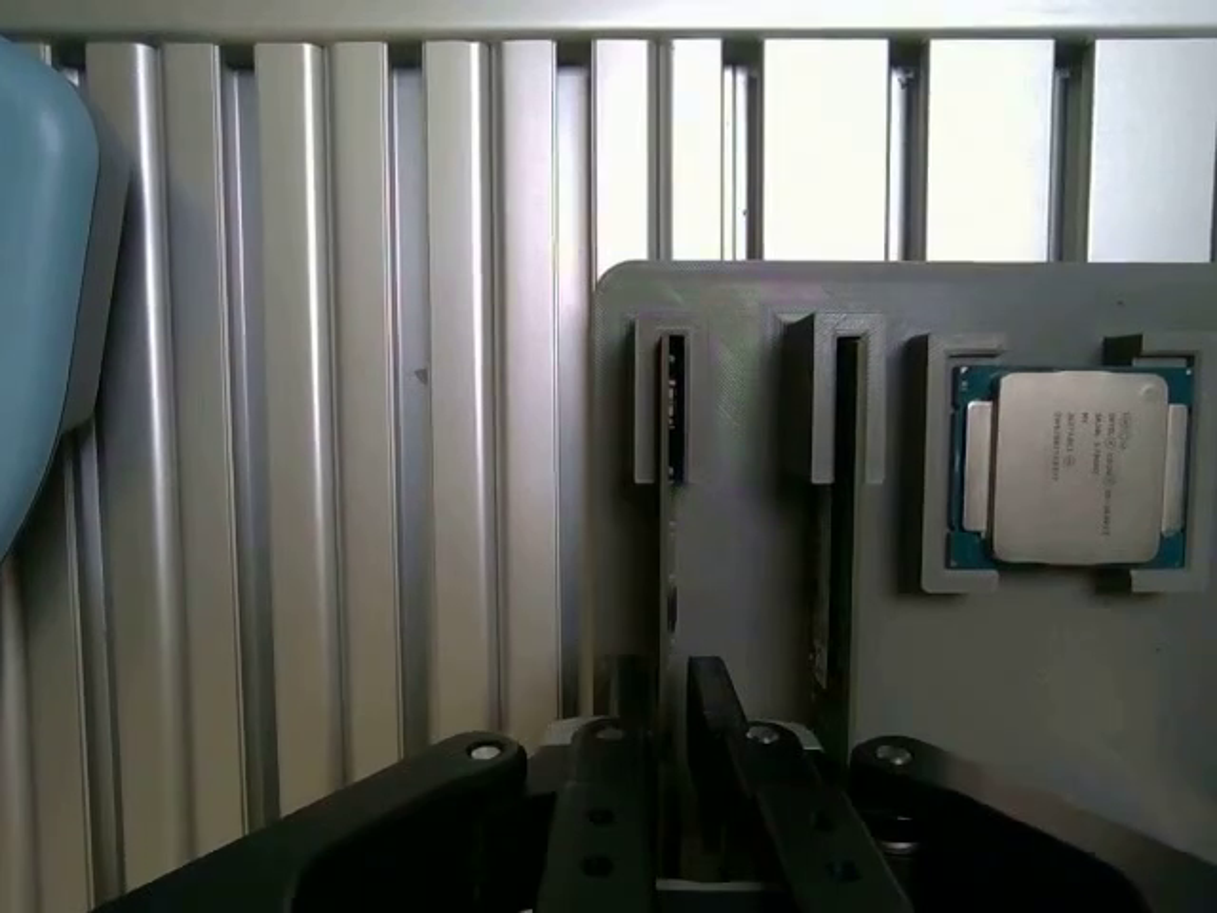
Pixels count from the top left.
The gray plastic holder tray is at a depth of 7 in.
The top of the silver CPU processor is 1 in above the tabletop.
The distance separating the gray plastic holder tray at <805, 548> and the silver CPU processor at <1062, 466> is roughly 2 in.
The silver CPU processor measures 2 in across.
